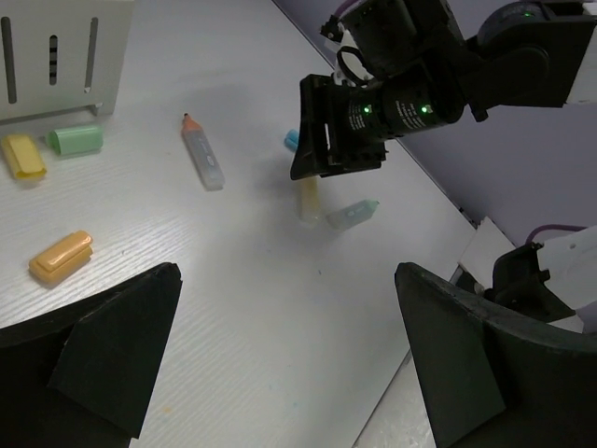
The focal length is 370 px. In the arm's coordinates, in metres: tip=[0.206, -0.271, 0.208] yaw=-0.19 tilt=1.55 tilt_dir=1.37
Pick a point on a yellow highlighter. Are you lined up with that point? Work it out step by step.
Yellow highlighter: at (25, 162)
Where the gripper would land if lowered straight down: (170, 385)
Gap right in the picture ≈ -0.157 m
Gap up in the picture ≈ 0.151 m
Picture right, in the arm's axes = (cos(yaw), sin(yaw)) = (cos(-0.19), sin(-0.19)) = (0.982, -0.189)
Picture up, in the arm's axes = (-sin(yaw), cos(yaw)) = (0.189, 0.982)
Move = gap right × picture right + gap up × picture up = -0.157 × (0.982, -0.189) + 0.151 × (0.189, 0.982) = (-0.126, 0.178) m
New position = tip + move = (0.206, -0.271) + (-0.126, 0.178) = (0.080, -0.093) m
Length of the move = √((-0.126)² + 0.178²) = 0.218 m
Lined up (within 0.02 m)? 0.218 ≥ 0.02, so no
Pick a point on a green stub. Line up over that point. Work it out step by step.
Green stub: at (81, 139)
Where the gripper would land if lowered straight down: (170, 385)
Gap right in the picture ≈ -0.130 m
Gap up in the picture ≈ 0.195 m
Picture right, in the arm's axes = (cos(yaw), sin(yaw)) = (cos(-0.19), sin(-0.19)) = (0.982, -0.189)
Picture up, in the arm's axes = (-sin(yaw), cos(yaw)) = (0.189, 0.982)
Move = gap right × picture right + gap up × picture up = -0.130 × (0.982, -0.189) + 0.195 × (0.189, 0.982) = (-0.091, 0.216) m
New position = tip + move = (0.206, -0.271) + (-0.091, 0.216) = (0.115, -0.055) m
Length of the move = √((-0.091)² + 0.216²) = 0.234 m
Lined up before the move (within 0.02 m)? 0.234 ≥ 0.02, so no
